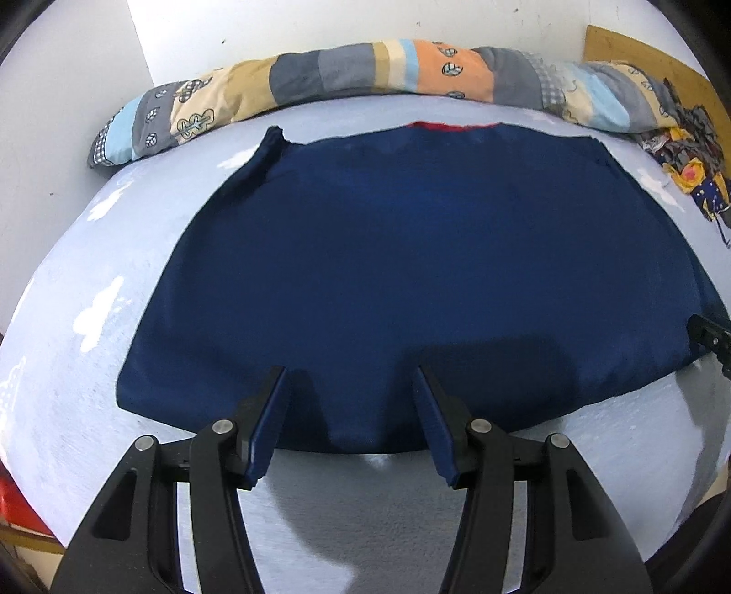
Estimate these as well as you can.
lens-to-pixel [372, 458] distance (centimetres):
11.5
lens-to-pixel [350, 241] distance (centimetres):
18.0
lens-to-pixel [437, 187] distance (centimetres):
19.9
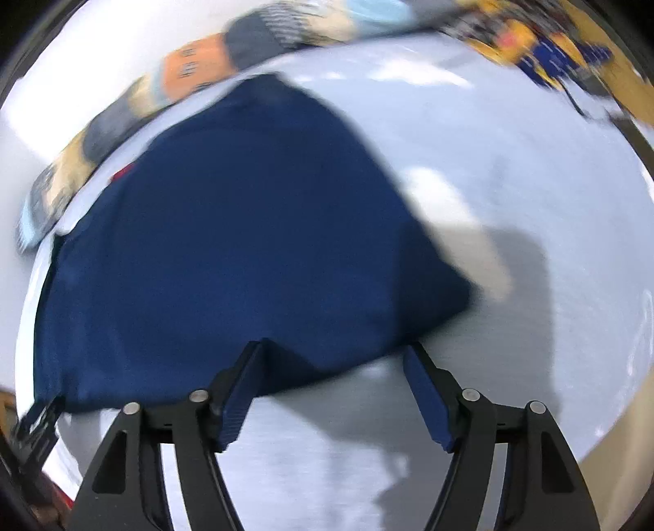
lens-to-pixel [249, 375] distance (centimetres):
9.2
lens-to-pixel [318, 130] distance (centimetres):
16.8
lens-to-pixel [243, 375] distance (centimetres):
8.7
